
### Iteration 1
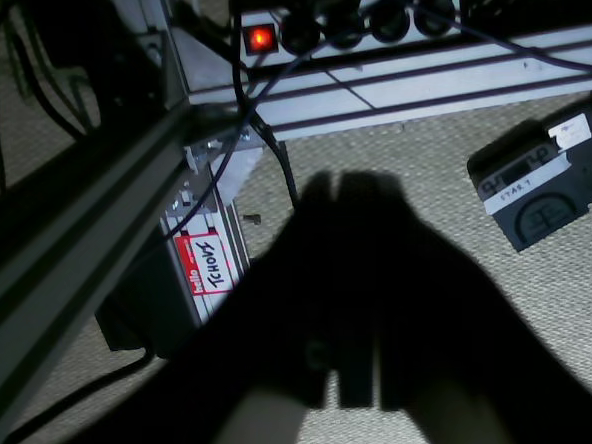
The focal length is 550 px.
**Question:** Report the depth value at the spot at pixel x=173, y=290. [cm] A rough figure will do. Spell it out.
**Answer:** Sixty-three centimetres

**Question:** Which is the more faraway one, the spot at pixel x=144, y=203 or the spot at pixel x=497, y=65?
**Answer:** The spot at pixel x=497, y=65

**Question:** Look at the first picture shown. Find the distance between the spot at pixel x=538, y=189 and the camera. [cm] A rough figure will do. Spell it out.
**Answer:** Fifty-eight centimetres


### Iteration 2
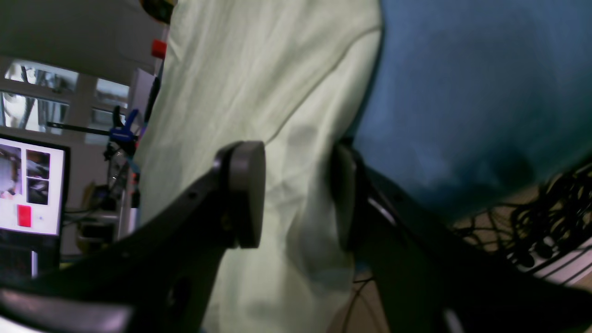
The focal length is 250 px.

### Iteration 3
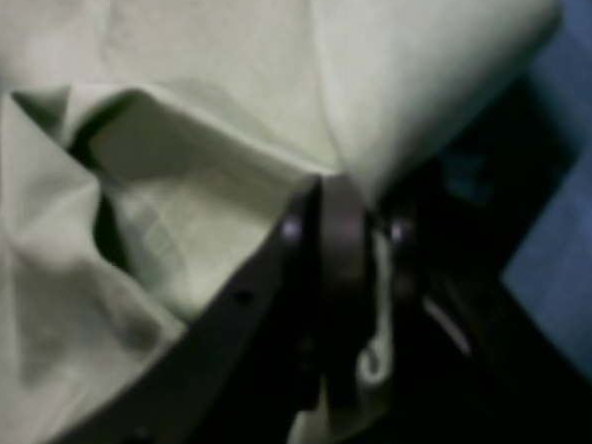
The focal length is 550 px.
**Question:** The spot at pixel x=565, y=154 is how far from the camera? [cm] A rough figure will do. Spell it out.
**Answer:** Twelve centimetres

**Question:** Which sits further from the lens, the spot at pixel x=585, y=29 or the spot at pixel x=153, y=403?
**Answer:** The spot at pixel x=585, y=29

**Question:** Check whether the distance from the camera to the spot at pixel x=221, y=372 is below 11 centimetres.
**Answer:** Yes


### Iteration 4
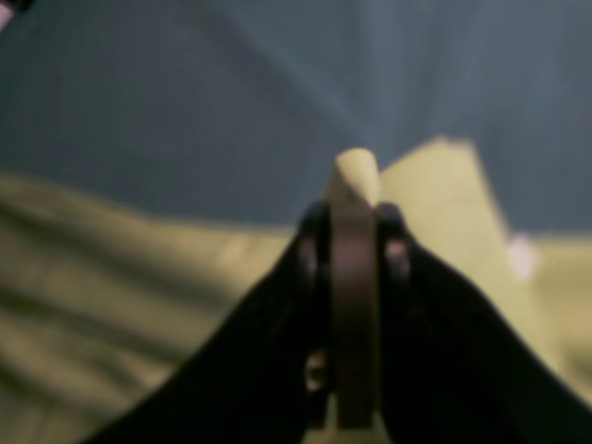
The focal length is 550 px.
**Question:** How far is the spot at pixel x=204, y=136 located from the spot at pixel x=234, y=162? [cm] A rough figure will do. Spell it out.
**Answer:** Three centimetres

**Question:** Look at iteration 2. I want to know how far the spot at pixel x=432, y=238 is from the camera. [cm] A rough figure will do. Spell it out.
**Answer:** Six centimetres

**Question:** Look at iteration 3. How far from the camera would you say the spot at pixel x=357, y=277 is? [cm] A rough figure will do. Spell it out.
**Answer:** Nine centimetres

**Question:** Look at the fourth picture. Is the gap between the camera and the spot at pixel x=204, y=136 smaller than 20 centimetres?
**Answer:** No

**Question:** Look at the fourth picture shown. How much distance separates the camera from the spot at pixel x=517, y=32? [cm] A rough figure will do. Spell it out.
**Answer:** Twenty-three centimetres

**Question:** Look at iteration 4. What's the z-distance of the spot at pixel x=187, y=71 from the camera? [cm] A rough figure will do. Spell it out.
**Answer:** Thirty-five centimetres

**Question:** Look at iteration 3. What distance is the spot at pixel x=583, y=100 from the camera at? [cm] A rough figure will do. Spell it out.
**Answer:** Twelve centimetres

